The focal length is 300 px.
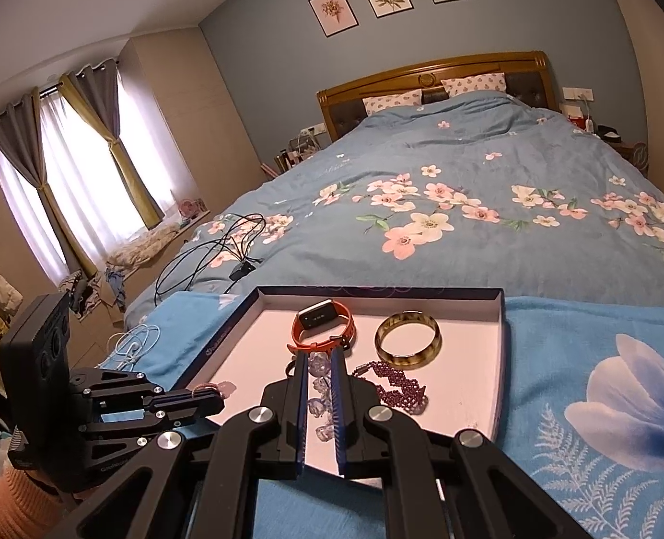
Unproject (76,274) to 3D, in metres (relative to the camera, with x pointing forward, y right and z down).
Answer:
(1.556, -1.863, 0.001)

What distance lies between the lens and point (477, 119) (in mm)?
1310

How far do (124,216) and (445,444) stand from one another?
2775 mm

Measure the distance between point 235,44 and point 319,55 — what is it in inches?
36.23

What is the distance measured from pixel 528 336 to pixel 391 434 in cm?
21.6

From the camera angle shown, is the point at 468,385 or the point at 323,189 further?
the point at 323,189

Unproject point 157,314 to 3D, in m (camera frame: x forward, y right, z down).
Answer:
(0.494, -0.336, 0.084)

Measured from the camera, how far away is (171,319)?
45.5cm

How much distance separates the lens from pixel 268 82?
2.281 m

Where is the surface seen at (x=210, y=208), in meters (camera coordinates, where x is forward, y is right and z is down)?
(2.440, -1.075, -0.560)

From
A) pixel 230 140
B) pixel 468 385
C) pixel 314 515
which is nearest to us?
pixel 314 515

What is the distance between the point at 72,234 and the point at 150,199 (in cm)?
77.8

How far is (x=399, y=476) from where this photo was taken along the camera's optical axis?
0.051 meters

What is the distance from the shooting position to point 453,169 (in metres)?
0.808

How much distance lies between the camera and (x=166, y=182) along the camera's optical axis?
237.5cm

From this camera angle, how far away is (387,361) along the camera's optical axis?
0.815 ft

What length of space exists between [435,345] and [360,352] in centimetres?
7.2

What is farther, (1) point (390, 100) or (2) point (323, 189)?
(1) point (390, 100)

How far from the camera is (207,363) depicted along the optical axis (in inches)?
11.98

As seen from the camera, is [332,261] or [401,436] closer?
[401,436]

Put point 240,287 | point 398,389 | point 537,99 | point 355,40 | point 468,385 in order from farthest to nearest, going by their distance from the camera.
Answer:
1. point 355,40
2. point 537,99
3. point 240,287
4. point 398,389
5. point 468,385

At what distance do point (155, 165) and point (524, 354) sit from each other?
9.550 ft

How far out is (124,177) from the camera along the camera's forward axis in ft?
6.555
